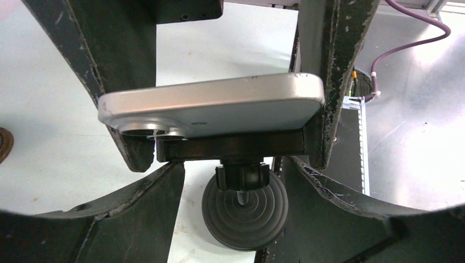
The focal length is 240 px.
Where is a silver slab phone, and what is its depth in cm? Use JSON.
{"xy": [270, 102], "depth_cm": 6.6}
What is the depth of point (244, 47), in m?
0.507
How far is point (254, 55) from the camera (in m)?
0.492
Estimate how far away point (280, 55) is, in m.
0.493
